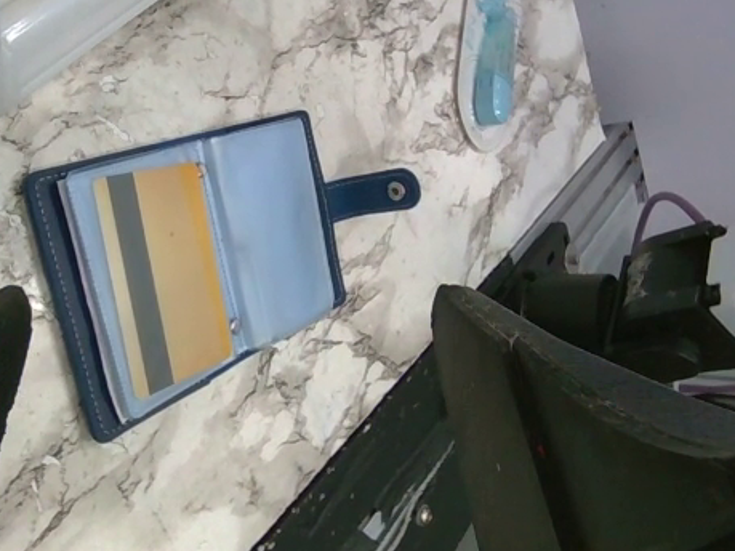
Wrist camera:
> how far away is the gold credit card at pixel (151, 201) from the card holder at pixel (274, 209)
7 centimetres
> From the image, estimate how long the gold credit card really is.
8 centimetres
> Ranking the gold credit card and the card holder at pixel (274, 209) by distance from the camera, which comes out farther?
the card holder
